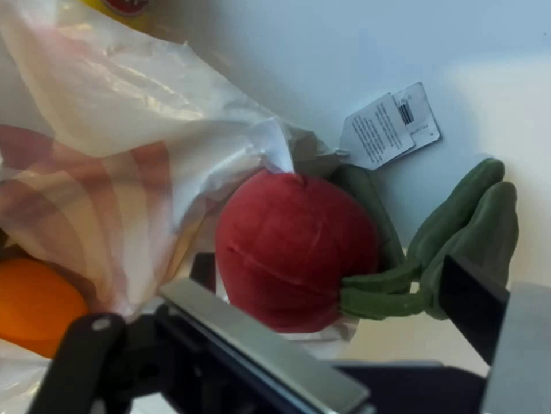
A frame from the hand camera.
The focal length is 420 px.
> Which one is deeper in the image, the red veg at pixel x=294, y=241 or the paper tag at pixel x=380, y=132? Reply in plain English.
Of the pair the paper tag at pixel x=380, y=132 and the red veg at pixel x=294, y=241, the one farther out is the paper tag.
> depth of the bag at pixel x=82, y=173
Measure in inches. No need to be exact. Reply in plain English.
From the viewpoint of this photo, the bag at pixel x=82, y=173 is 9 inches away.
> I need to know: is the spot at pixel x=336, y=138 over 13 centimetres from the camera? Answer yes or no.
Yes
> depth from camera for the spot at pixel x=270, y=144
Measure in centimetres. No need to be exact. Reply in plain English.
Relative to the camera, the spot at pixel x=270, y=144 sits at a depth of 19 centimetres.
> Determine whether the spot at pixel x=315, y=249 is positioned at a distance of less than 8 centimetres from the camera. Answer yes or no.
No
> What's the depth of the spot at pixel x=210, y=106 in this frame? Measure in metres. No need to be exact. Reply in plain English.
The distance from the camera to the spot at pixel x=210, y=106 is 0.19 metres.
